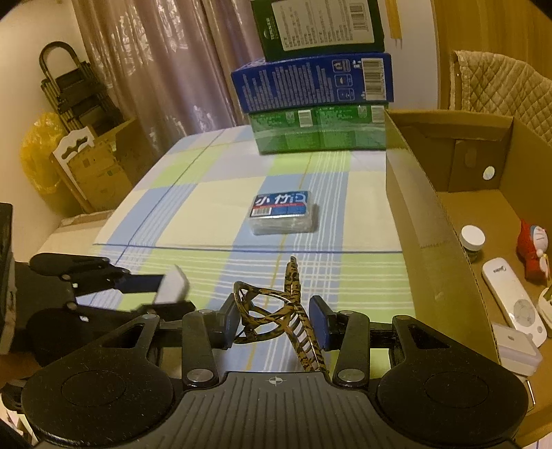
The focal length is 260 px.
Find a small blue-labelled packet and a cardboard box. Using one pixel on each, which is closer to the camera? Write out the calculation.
Small blue-labelled packet: at (280, 212), depth ≈ 32.6 cm
Cardboard box: at (440, 153), depth ≈ 28.1 cm
Depths: 28.1 < 32.6
Answer: cardboard box
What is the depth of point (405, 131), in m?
0.273
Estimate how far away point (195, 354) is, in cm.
6.6
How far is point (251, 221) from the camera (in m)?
0.339
